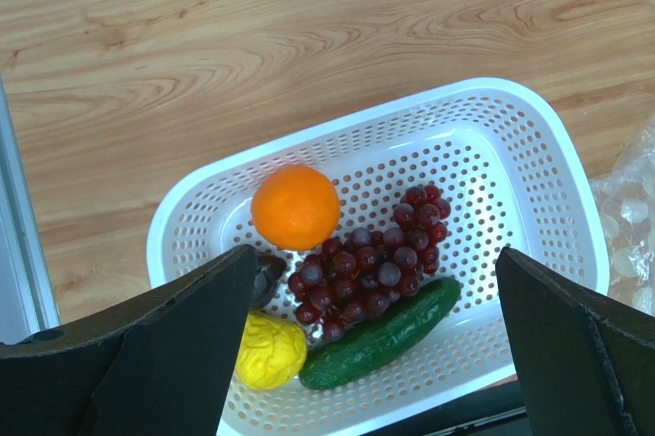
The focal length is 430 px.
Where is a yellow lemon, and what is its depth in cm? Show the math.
Location: (273, 347)
Endpoints: (263, 389), (281, 319)
Size in pixels = sqrt((281 - 263)^2 + (389 - 319)^2) = 72 px
Real size: about 6.0 cm
Distance = focal length * real size / size in pixels = 430 * 6.0 / 72 = 35.8 cm
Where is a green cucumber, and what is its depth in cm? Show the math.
Location: (376, 341)
Endpoints: (302, 384), (459, 293)
Size in pixels = sqrt((459 - 302)^2 + (384 - 293)^2) = 181 px
Real size: about 16.7 cm
Distance = focal length * real size / size in pixels = 430 * 16.7 / 181 = 39.7 cm
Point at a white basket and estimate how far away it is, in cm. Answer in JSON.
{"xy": [470, 135], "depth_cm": 44.0}
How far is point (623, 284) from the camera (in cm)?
44.8
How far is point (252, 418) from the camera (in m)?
0.36
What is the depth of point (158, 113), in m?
0.42
